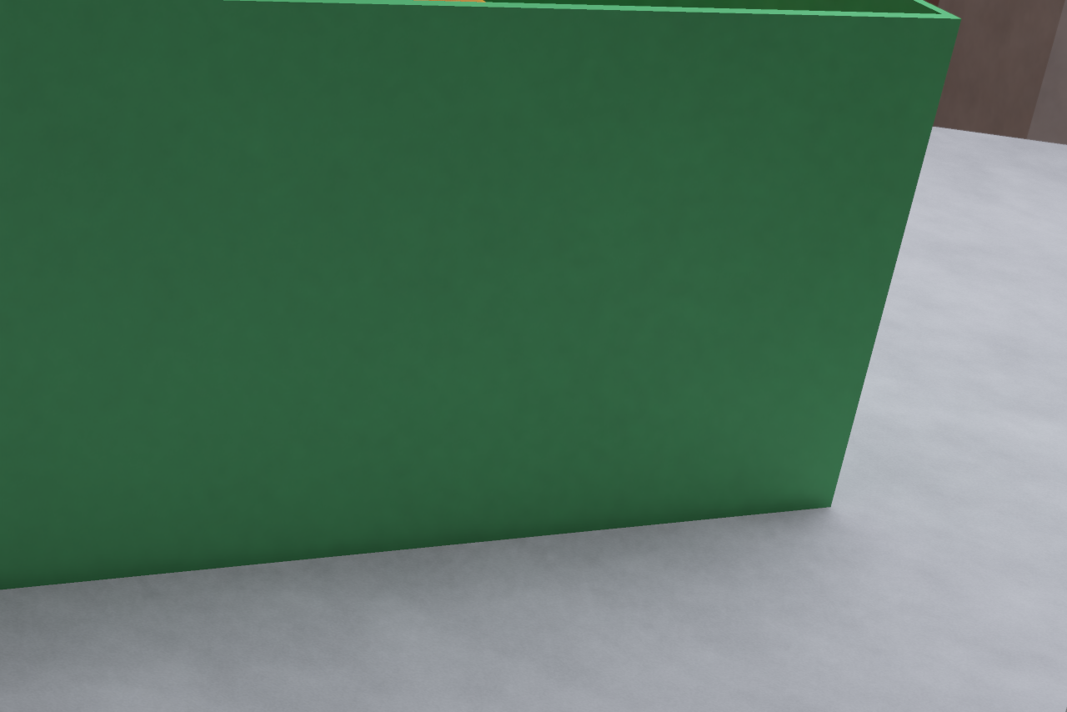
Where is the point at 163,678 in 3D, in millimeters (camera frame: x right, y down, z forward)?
(-98, 85, 879)

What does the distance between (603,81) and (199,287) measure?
0.458 ft

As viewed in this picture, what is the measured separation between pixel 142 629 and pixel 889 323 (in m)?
0.472

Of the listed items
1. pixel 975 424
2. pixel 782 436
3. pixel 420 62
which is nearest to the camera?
pixel 420 62

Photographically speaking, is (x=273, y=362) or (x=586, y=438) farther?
(x=586, y=438)

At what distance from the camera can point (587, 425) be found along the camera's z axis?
101.6 cm

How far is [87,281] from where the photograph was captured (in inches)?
34.77

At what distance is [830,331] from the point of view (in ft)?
3.492

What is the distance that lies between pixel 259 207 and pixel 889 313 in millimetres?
456

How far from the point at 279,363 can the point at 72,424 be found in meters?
0.066

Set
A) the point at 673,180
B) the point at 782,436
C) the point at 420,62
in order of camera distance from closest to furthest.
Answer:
1. the point at 420,62
2. the point at 673,180
3. the point at 782,436

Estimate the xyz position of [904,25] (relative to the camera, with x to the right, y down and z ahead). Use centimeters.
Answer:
(11.5, -10.2, 102.8)

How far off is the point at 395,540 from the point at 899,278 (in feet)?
1.384

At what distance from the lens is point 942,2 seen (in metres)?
4.262

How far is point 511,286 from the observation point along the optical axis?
0.974 metres

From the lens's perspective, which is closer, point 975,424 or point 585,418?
point 585,418

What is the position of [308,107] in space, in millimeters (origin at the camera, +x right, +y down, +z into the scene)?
(-61, -68, 904)

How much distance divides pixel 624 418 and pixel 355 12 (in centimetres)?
18.5

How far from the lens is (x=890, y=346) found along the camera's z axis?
127.0cm

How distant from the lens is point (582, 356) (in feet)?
3.291

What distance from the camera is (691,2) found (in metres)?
1.136

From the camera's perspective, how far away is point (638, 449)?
1.034 meters
